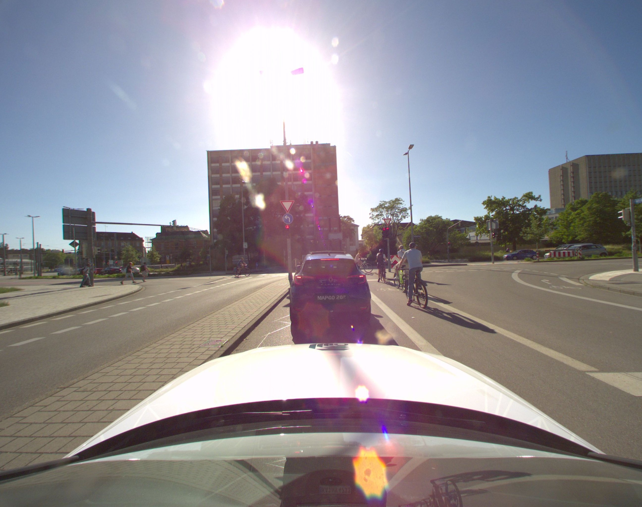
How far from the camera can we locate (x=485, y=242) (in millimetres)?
55421

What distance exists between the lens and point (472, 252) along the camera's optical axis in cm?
4440

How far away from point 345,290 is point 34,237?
3480 inches

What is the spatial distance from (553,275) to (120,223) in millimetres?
31598

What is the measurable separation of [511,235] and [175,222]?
52.0 meters

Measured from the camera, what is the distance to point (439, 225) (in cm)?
4206

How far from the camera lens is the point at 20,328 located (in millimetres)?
6271

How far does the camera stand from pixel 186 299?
937 cm

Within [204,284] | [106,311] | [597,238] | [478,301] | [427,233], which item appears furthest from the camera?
[597,238]

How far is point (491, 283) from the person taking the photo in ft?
35.9

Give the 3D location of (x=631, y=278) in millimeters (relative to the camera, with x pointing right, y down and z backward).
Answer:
(12915, 1080, -10124)

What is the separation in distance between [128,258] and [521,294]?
7813cm

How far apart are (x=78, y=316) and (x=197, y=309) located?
373 centimetres

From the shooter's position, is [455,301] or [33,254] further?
[33,254]

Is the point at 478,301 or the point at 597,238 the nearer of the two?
the point at 478,301

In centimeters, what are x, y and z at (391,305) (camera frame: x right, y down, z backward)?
(194, 154, -704)

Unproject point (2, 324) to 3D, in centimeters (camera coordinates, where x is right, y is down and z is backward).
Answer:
(-854, 190, -634)

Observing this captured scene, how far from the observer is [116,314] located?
7332 mm

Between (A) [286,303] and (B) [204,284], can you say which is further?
(B) [204,284]

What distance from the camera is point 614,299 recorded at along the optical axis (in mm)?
7138

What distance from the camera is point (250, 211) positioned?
5052cm

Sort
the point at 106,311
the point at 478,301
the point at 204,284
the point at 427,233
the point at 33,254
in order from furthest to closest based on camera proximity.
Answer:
the point at 33,254 → the point at 427,233 → the point at 204,284 → the point at 106,311 → the point at 478,301

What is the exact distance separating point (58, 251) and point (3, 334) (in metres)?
74.5
